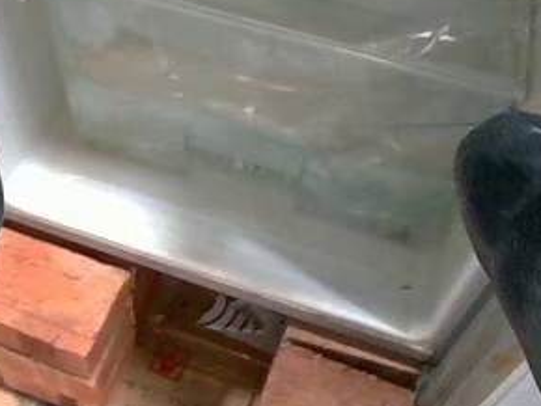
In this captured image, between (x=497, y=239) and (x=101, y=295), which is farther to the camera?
(x=101, y=295)

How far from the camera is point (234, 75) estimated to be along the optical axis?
0.582 metres

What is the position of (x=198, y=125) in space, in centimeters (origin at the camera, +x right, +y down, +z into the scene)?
(-6.3, -6.7, 65.4)

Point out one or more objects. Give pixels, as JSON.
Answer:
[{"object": "clear crisper drawer", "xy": [295, 66]}]

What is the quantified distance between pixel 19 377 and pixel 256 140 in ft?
1.132

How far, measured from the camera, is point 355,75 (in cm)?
54.1

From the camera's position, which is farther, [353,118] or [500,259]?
[353,118]

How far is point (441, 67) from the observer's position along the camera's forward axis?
510 millimetres

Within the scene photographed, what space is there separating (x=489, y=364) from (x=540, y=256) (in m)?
0.459

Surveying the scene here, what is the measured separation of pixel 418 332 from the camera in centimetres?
65.1

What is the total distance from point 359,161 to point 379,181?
0.029 m

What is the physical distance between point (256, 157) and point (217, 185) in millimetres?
56

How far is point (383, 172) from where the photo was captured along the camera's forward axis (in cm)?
62.8

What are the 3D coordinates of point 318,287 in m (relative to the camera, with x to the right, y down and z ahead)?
(0.039, 0.071, 0.668)

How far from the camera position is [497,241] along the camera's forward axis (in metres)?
0.096

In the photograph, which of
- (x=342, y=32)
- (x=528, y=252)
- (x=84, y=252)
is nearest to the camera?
(x=528, y=252)

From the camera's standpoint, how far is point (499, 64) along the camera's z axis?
20.15 inches

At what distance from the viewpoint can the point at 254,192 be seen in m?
0.703
